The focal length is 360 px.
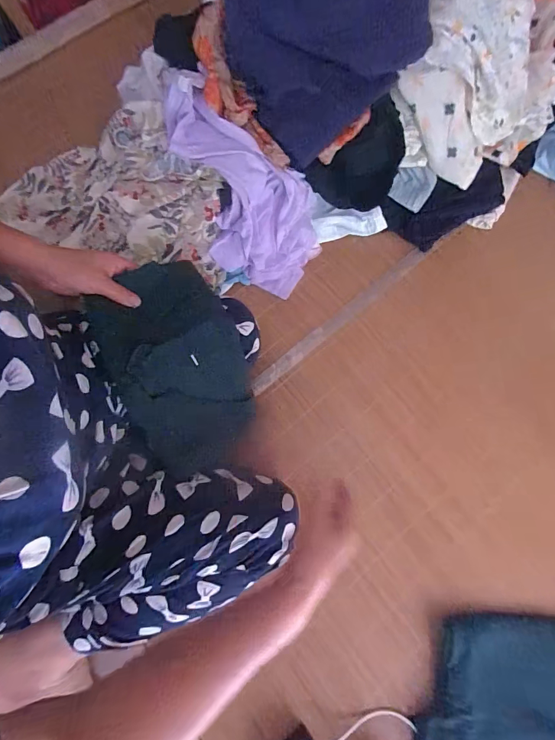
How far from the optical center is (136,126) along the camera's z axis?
577 millimetres

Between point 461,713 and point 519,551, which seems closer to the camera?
point 461,713

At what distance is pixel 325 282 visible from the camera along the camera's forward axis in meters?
0.661

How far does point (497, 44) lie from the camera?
53.5 cm

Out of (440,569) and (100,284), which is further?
(440,569)

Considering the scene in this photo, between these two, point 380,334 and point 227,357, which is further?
point 380,334

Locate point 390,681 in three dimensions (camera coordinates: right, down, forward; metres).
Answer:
(0.161, 0.430, 0.531)

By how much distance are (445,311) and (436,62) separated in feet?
1.255

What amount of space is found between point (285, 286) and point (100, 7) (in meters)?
0.874

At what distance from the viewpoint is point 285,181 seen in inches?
22.58

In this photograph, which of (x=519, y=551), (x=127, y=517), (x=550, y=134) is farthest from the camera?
(x=550, y=134)

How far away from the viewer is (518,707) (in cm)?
50.6

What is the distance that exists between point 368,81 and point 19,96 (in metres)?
0.920

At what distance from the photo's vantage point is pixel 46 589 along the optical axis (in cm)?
38.8

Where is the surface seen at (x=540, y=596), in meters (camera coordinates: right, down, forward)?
(0.391, 0.329, 0.544)

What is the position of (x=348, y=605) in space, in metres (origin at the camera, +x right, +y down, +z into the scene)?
(0.107, 0.339, 0.551)

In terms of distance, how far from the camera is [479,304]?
65.1 cm

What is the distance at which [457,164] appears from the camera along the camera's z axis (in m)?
0.594

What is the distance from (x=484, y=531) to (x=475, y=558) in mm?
43

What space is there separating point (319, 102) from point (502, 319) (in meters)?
0.483

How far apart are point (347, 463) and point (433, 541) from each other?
0.170 meters

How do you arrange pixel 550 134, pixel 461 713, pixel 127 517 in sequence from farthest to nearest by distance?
pixel 550 134
pixel 461 713
pixel 127 517

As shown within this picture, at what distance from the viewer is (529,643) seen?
534 mm
